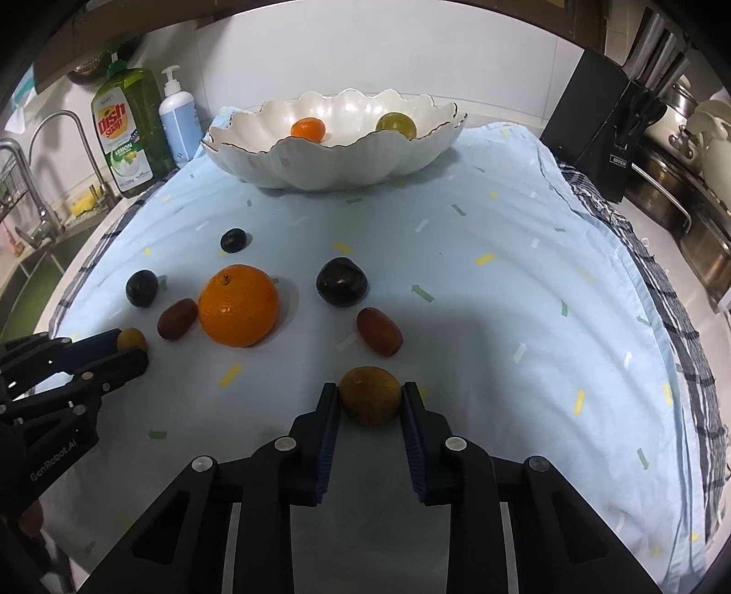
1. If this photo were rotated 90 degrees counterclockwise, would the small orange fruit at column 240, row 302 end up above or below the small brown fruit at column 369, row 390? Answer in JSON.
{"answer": "below"}
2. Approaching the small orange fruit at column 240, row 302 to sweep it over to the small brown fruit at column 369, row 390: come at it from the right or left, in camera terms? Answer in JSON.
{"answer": "left"}
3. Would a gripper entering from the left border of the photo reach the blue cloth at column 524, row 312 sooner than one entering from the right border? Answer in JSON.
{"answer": "no"}
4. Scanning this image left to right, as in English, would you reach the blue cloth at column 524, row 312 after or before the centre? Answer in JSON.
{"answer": "after"}
